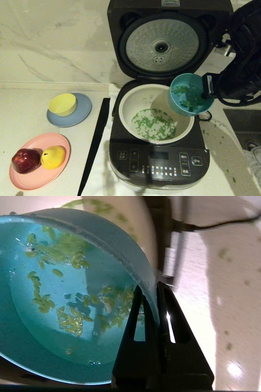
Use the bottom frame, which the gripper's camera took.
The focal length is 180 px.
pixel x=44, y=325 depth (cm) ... 17.4
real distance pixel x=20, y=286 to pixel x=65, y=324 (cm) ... 5.1
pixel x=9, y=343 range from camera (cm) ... 15.3
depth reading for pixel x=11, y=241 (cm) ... 12.7
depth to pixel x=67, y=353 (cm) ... 17.5
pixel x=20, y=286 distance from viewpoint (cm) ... 15.9
